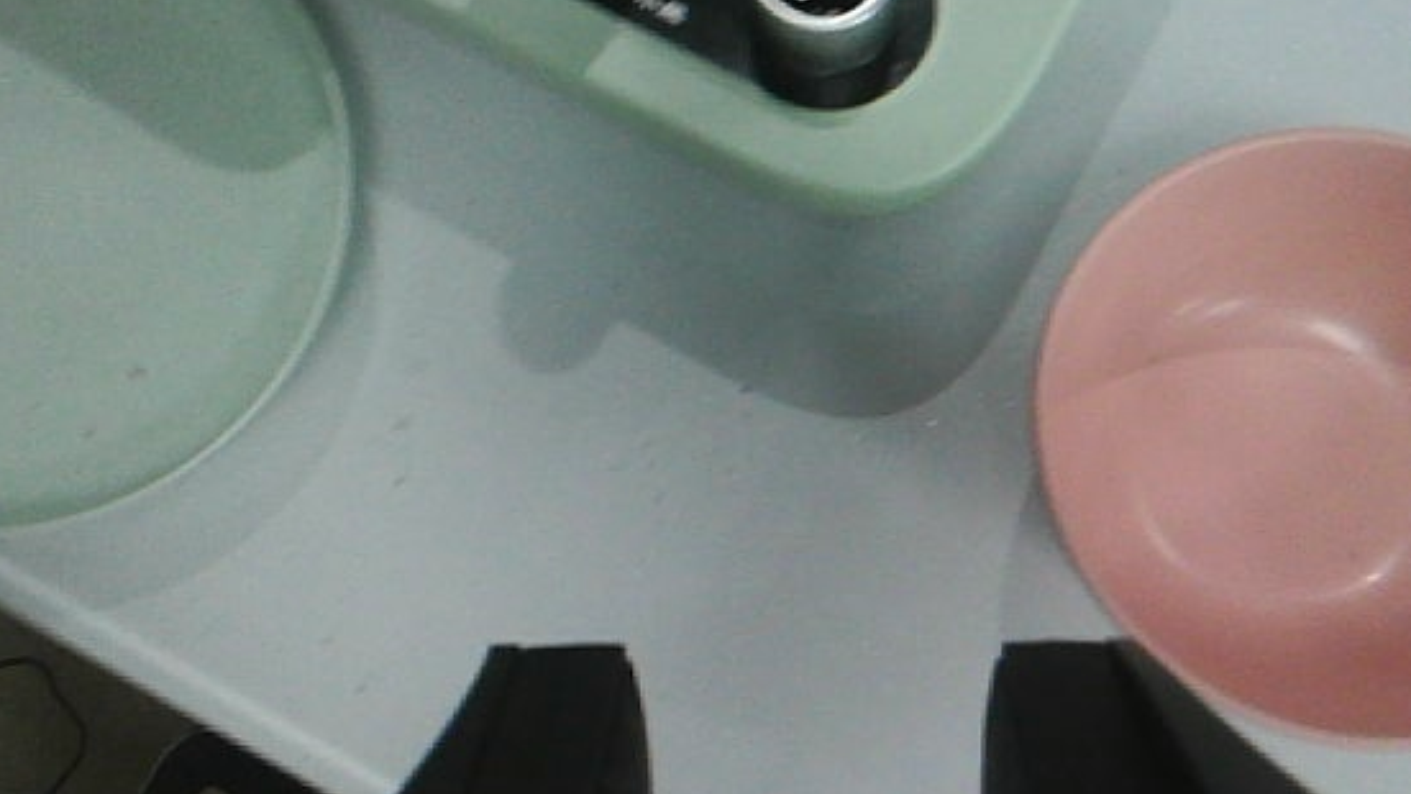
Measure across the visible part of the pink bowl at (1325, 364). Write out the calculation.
Physical span ≈ 12.9 cm
Edges: (1323, 131), (1323, 731)
Span in pixels = 731 − 131 = 600 px
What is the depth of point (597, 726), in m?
0.10
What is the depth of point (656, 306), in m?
0.34
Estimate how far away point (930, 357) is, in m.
0.34
